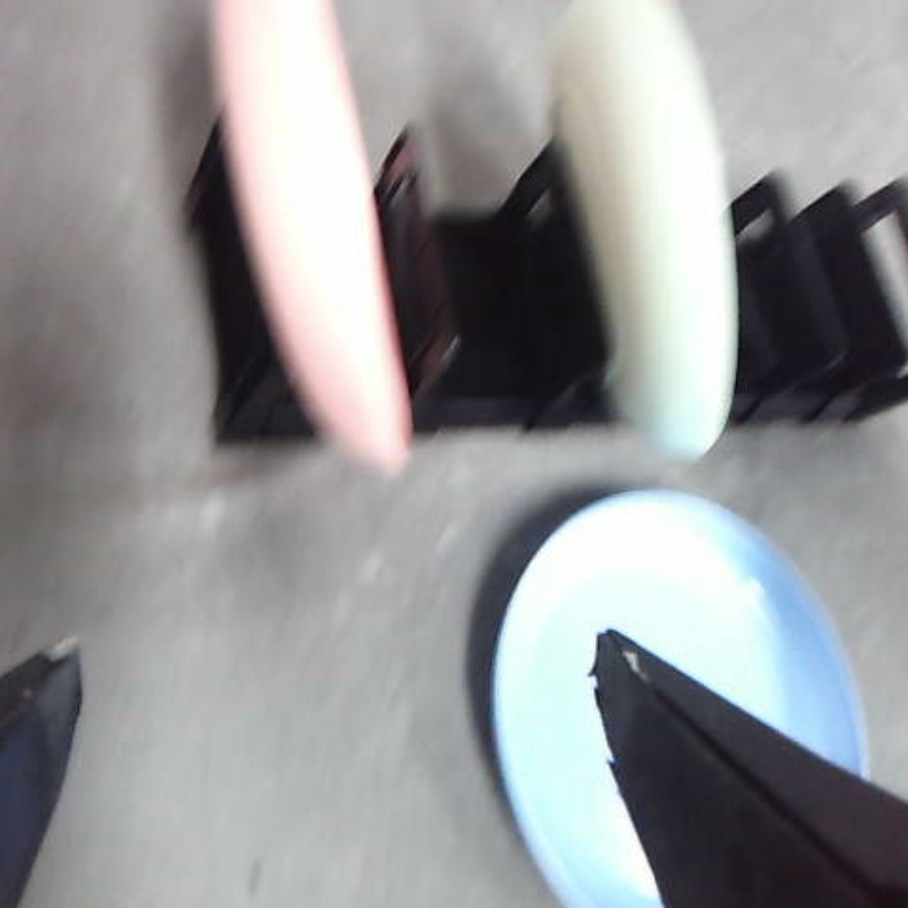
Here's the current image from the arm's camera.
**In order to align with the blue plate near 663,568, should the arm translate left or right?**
Right

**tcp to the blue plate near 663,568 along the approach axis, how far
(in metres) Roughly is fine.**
~0.28 metres

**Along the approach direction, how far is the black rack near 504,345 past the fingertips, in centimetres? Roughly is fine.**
~31 centimetres

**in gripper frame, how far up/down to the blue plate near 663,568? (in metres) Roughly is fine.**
Down: 0.13 metres

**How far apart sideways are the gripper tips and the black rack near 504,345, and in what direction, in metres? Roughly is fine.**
Right: 0.08 metres

